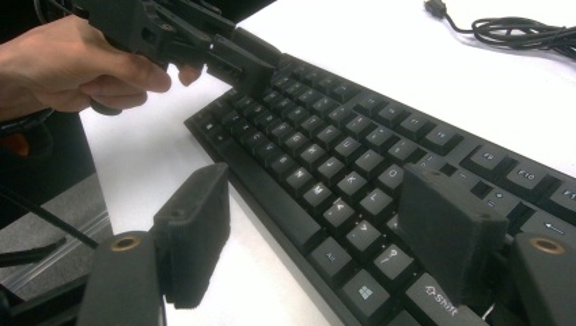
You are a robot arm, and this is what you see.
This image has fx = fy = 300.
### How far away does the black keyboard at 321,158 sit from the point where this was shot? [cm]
19.6 cm

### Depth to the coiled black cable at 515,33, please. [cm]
25.2 cm

